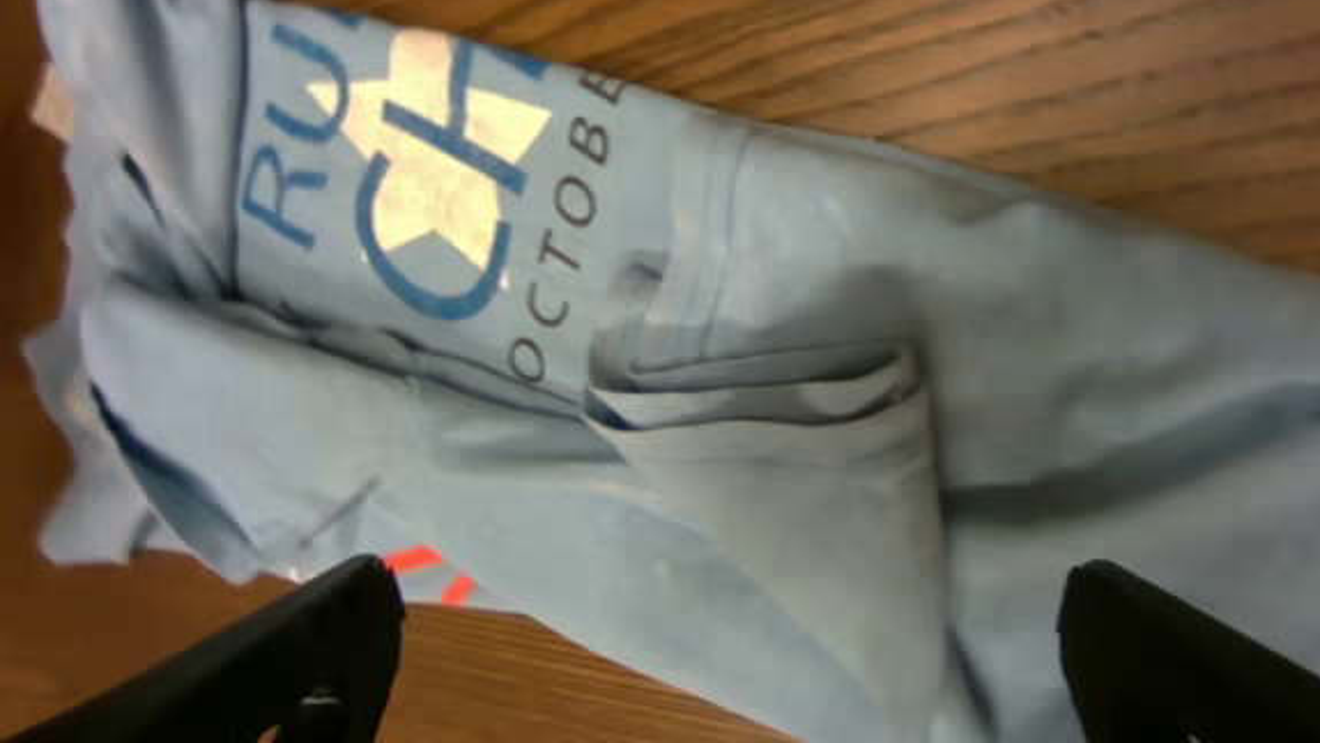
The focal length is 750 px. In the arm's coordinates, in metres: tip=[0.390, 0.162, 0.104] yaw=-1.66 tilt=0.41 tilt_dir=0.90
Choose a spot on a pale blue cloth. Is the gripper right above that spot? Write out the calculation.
Pale blue cloth: at (806, 385)
Where the gripper would land: (866, 390)
Gap right in the image ≈ -0.016 m
Gap up in the image ≈ 0.000 m
Image right, in the arm's axes = (cos(yaw), sin(yaw)) = (cos(-1.66), sin(-1.66)) = (-0.089, -0.996)
Image up, in the arm's axes = (-sin(yaw), cos(yaw)) = (0.996, -0.089)
Move = gap right · image right + gap up · image up = -0.016 · (-0.089, -0.996) + 0.000 · (0.996, -0.089) = (0.001, 0.016) m
Target = tip + move = (0.390, 0.162) + (0.001, 0.016) = (0.391, 0.178) m
Distance to move = √(0.001² + 0.016²) = 0.016 m
Lined up (within 0.02 m)? 0.016 < 0.02, so yes
